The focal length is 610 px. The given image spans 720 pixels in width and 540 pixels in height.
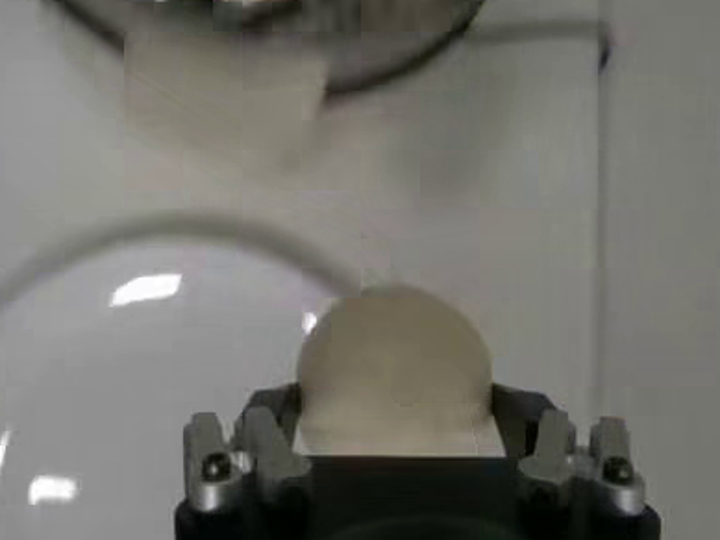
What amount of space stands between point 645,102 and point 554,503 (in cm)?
44.3

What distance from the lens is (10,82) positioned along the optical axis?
16.36 inches

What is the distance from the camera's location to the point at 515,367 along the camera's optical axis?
1.623 ft

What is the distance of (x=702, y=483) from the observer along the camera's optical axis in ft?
1.35

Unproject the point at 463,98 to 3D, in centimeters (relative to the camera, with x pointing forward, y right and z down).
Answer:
(50.5, 8.7, -14.4)

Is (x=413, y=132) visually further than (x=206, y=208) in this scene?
Yes

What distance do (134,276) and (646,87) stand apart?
42.9 centimetres

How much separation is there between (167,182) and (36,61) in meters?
0.12

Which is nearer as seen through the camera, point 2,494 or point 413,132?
point 2,494

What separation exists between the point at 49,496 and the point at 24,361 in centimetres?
8.9

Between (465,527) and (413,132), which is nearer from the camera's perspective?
(465,527)

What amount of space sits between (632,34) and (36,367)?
53.7cm

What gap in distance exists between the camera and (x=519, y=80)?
0.52m

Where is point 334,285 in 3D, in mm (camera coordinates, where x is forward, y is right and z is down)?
(461, -19, 12)

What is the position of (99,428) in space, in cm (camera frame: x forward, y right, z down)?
(40.5, -17.3, 10.5)

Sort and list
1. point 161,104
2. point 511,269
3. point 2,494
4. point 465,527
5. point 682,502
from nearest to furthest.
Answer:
point 465,527 → point 161,104 → point 2,494 → point 682,502 → point 511,269

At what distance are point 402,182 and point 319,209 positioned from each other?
7.2 centimetres

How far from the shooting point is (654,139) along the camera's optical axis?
0.48m

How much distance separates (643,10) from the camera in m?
0.51

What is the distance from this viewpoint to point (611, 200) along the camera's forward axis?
52.6 cm

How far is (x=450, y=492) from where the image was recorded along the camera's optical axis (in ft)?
0.50

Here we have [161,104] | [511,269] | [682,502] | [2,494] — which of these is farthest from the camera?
[511,269]

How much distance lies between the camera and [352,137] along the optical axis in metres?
0.48
